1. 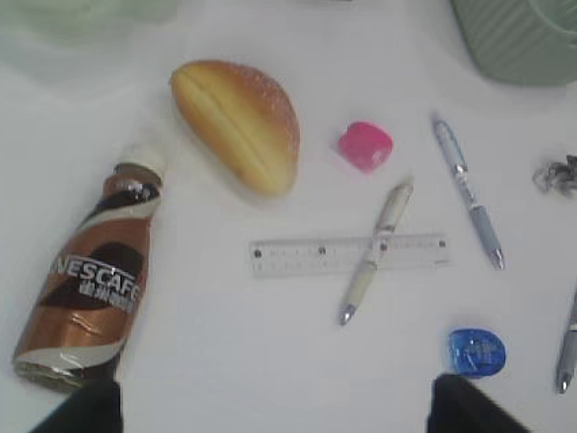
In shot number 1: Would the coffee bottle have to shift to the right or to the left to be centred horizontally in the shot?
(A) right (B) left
(A) right
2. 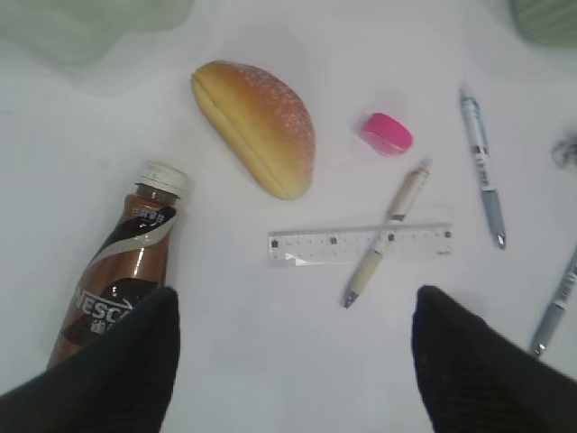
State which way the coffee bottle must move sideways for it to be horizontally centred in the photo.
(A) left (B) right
(B) right
